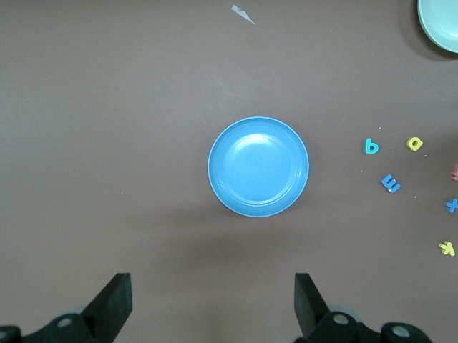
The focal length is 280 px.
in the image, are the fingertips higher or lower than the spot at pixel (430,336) higher
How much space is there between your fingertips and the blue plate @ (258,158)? approximately 407 millimeters
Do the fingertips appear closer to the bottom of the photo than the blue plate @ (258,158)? yes
